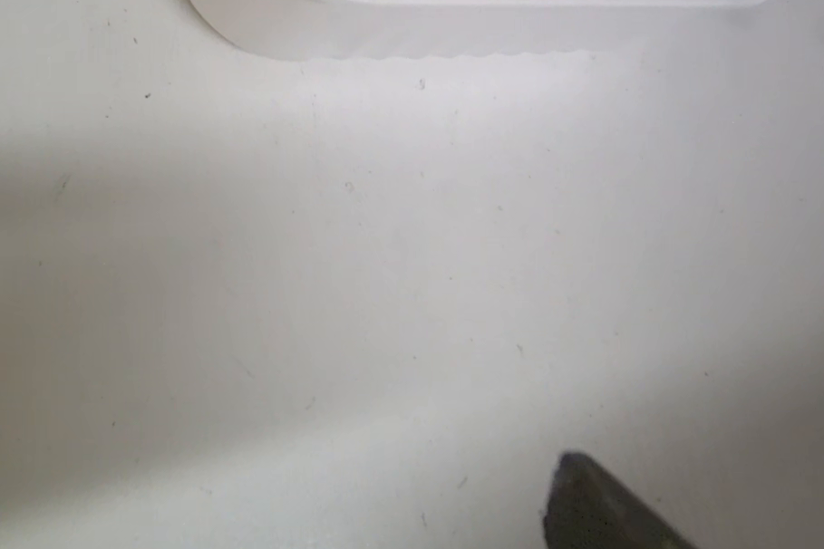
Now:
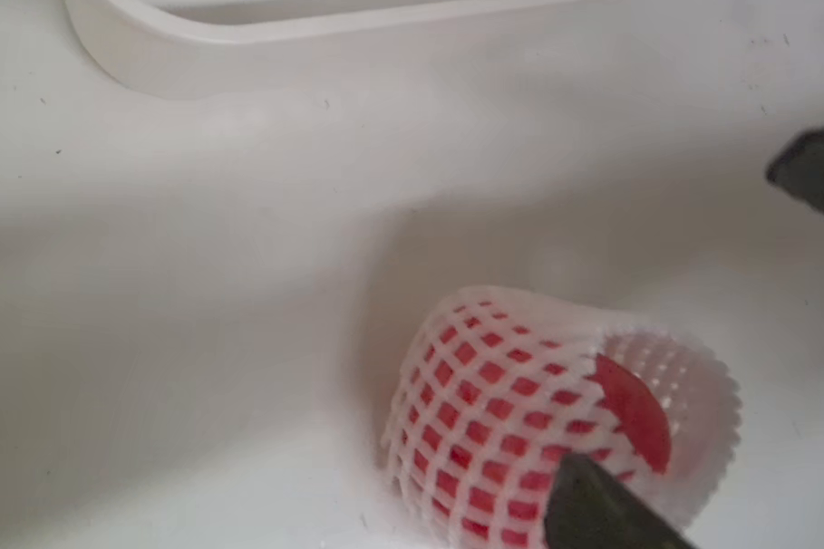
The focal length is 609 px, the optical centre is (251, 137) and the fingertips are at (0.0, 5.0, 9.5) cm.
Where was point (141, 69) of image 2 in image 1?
[241, 19]
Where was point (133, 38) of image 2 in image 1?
out of view
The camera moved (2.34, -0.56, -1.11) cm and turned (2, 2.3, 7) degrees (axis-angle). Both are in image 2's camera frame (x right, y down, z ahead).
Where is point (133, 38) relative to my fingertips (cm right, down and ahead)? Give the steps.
In image 1: out of view, so can't triangulate
Depth by eye ≈ 18.0 cm
Right of the camera ≈ -3.5 cm
Down from the camera ≈ -2.7 cm
Offset = (right, down, depth) − fingertips = (-3.5, -2.7, 18.0) − (0.0, 5.0, 9.5) = (-3.5, -7.7, 8.5) cm
Between the fingers? no
